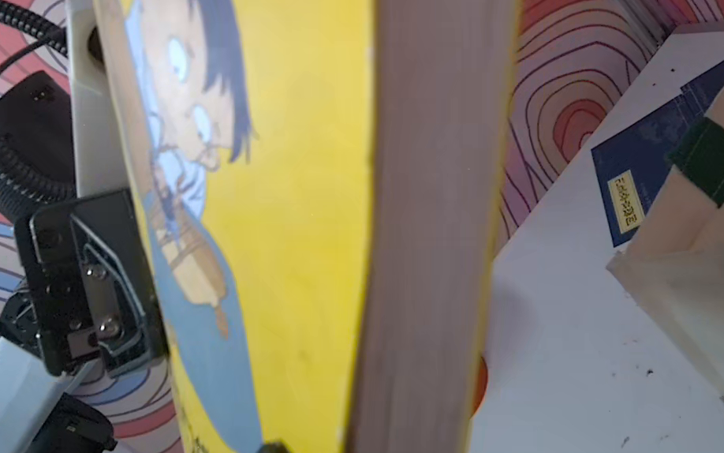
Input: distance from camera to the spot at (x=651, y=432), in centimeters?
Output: 48.2 centimeters.
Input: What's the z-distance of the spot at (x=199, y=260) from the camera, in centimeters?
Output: 10.5 centimeters.
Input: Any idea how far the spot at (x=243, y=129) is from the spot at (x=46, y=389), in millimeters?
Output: 407 millimeters.
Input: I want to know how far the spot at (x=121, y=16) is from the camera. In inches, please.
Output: 4.4 inches.
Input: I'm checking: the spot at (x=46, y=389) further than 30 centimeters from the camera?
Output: Yes.
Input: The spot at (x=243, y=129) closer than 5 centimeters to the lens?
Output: No.
